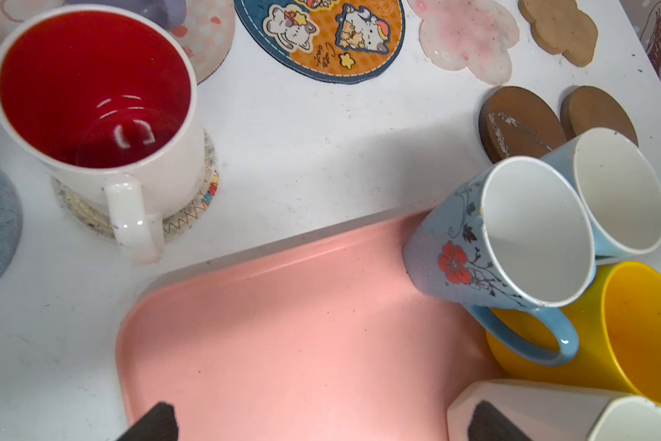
Question: From where this photo was taken, how far away is the blue cartoon coaster located at column 324, row 17?
Answer: 305mm.

Question: Compute the displacement from the fingertips to the pink flower coaster located at column 468, row 28 in the end-effector frame.
Answer: Right 172mm, up 127mm, forward 362mm.

Question: please estimate depth for the yellow cup
Answer: 212mm.

Question: What distance is the plain brown disc located at column 521, row 129 from the robot's fingertips?
Answer: 357mm.

Question: how far is the blue cartoon coaster located at column 324, row 17 off the gripper line vertically in the hand cam
Answer: Up 130mm.

Question: Sideways distance, fingertips to the yellow cup?
Answer: Right 216mm.

Question: Where does the pink tray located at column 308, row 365 sit laterally compared with the fingertips?
Answer: Left 8mm.

Question: Find the left/right offset of the blue cartoon coaster located at column 324, row 17 relative to the tips of the gripper.
Answer: Right 4mm.

